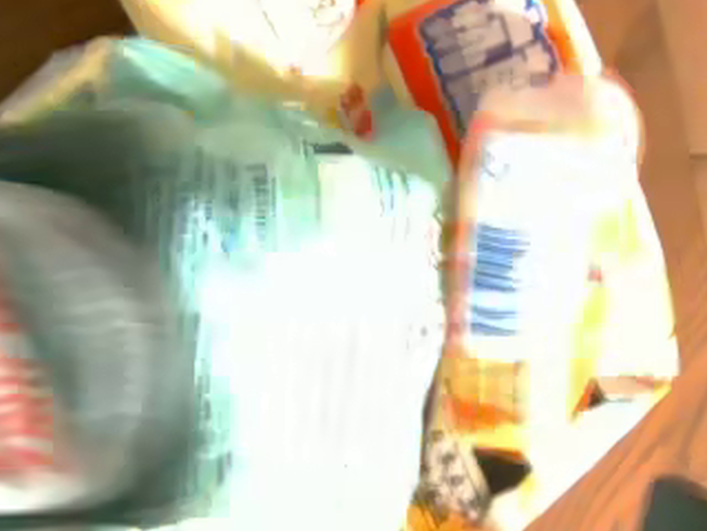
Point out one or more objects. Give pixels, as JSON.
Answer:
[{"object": "pale green packet", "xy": [288, 341]}, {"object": "orange-and-yellow snack packet", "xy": [531, 184]}]

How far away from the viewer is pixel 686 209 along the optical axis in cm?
39.7

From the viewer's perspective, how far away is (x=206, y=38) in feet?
0.447

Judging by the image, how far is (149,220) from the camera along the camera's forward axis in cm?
10.6

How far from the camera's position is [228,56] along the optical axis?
0.139 meters

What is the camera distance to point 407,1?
16.4cm

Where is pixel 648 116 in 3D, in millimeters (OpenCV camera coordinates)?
(137, -70, 360)

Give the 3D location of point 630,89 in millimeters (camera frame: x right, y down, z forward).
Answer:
(125, -80, 349)

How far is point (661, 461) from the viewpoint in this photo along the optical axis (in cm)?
39.5

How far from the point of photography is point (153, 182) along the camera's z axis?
0.351 feet

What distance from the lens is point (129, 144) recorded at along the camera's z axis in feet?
0.353
